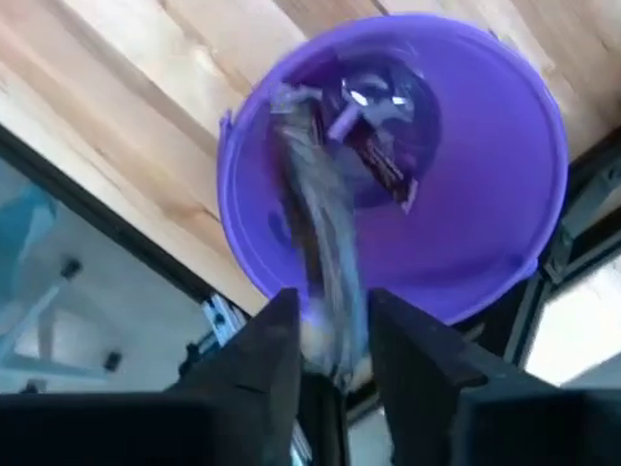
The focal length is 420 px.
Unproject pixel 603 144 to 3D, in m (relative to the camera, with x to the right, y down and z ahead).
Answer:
(0.198, -0.060, 0.287)

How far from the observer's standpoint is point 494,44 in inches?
5.96

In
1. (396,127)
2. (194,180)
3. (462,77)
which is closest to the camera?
(462,77)

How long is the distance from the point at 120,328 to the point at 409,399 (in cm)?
145.9

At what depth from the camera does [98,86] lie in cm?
26.5

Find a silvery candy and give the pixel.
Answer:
(325,259)

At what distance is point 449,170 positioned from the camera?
0.742 ft

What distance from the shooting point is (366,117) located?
0.247m

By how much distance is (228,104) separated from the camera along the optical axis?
272mm

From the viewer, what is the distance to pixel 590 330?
36.2 cm

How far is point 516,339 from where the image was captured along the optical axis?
0.238 m

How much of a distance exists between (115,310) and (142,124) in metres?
1.199

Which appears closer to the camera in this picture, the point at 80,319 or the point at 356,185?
the point at 356,185

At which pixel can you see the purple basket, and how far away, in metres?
[524, 155], 0.186 metres

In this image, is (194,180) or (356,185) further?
(194,180)

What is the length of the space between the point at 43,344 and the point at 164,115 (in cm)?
145.0

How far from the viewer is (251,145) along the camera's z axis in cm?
18.6

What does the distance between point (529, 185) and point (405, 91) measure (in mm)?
85

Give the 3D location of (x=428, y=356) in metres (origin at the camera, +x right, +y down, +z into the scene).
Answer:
(0.019, 0.020, 0.068)
